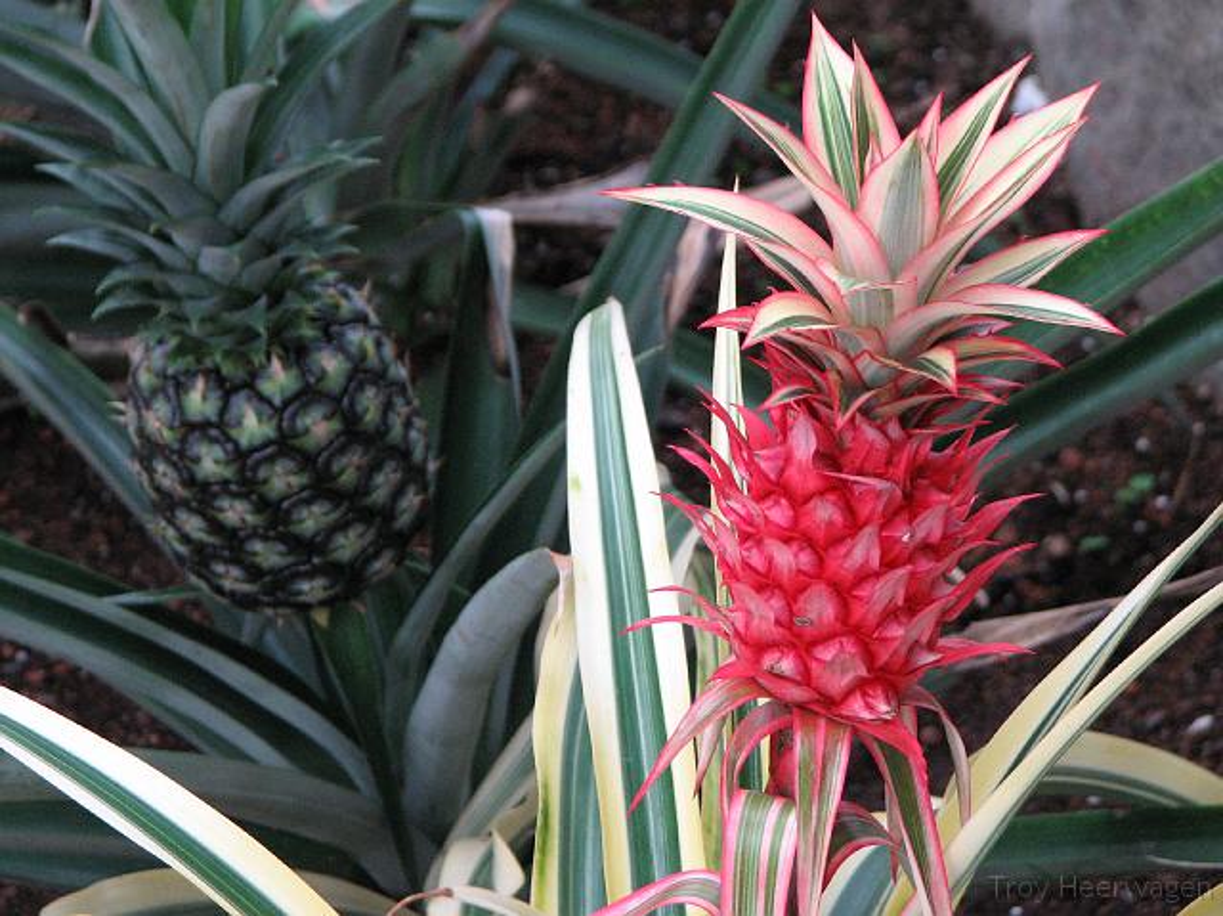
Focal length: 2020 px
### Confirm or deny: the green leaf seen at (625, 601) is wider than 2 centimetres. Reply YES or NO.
YES.

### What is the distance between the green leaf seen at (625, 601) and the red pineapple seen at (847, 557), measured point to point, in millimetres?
About 173 millimetres.

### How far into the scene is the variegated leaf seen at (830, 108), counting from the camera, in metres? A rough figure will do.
About 0.64 metres.

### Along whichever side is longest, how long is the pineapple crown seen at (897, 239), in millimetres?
About 160 millimetres.

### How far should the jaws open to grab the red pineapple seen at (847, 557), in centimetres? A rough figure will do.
About 9 centimetres.

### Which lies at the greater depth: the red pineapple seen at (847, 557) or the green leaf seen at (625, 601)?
The green leaf.

